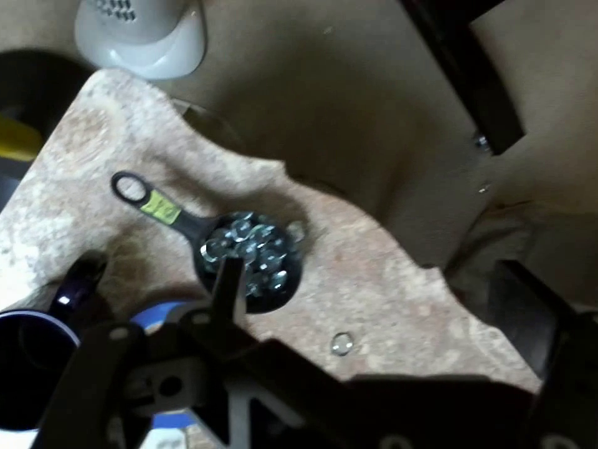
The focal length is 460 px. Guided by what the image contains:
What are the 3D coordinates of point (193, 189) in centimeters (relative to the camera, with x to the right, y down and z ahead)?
(-9.2, -3.0, 39.4)

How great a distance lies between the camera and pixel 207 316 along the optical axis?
0.115 meters

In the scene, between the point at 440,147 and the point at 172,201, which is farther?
the point at 440,147

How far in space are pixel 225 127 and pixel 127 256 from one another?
608 mm

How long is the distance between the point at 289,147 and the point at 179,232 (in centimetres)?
64.9

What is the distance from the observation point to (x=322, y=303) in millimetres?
427

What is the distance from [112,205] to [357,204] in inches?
27.47

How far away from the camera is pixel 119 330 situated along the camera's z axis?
0.105 metres

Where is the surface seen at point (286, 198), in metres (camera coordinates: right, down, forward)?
(-0.012, -0.023, 0.412)

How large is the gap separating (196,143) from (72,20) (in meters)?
0.677

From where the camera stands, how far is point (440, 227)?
1059 millimetres

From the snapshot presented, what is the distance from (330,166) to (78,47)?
55.3cm

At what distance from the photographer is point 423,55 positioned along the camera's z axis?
101.9 cm

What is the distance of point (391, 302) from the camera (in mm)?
442

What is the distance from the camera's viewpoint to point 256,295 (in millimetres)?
398

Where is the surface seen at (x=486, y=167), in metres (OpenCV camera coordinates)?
(0.427, -0.131, 1.068)

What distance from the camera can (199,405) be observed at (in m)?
0.113

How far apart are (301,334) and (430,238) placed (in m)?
0.701

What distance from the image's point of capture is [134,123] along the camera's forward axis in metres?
0.380

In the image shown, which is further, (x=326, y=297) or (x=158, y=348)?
(x=326, y=297)

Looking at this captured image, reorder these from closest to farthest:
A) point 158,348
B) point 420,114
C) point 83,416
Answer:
point 83,416, point 158,348, point 420,114

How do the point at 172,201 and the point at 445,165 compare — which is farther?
the point at 445,165

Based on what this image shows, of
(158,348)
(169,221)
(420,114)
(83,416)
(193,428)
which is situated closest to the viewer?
(83,416)
